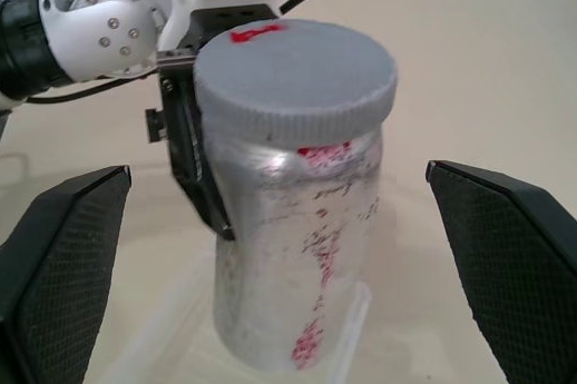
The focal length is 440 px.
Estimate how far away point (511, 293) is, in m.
0.073
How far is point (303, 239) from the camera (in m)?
0.122
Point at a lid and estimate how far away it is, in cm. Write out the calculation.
Position in the image: (287, 84)
Endpoints: (196, 84), (395, 84)
Size in pixels = 395 - 196 = 199 px
Physical size ≈ 5.0 cm
Depth = focal length · physical size / size in pixels = 440 · 5.0 / 199 = 11.1 cm
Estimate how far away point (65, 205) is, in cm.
7.4
